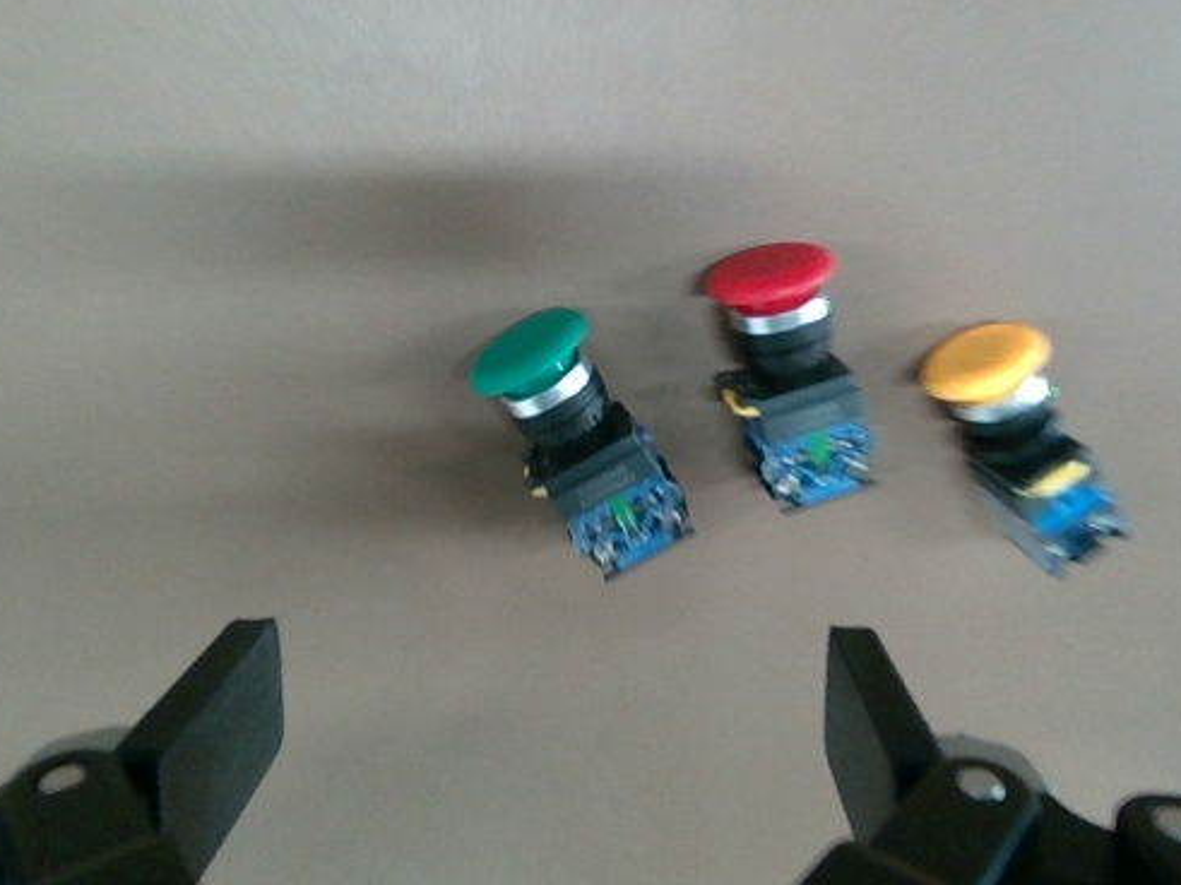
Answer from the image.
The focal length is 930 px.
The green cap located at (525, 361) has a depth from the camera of 27 centimetres.
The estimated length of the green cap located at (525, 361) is 4 centimetres.
